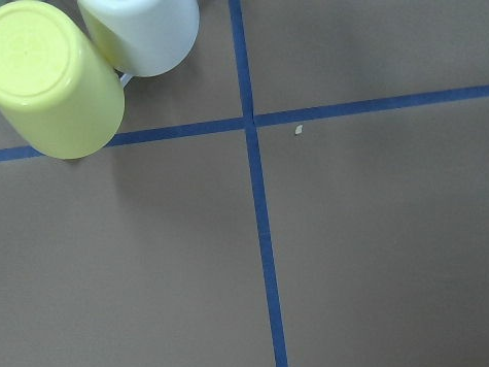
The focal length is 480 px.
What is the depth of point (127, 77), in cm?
38.7
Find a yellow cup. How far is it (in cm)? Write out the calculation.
Pixel: (41, 71)
Endpoints: (4, 116), (90, 43)
Apparent size = sqrt((90 - 4)**2 + (116 - 43)**2) = 113 px
Real size ~ 5.9 cm
Distance from the camera = focal length * real size / apparent size = 480 * 5.9 / 113 = 25.1 cm
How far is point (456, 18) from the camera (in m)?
0.394
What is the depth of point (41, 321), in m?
0.393
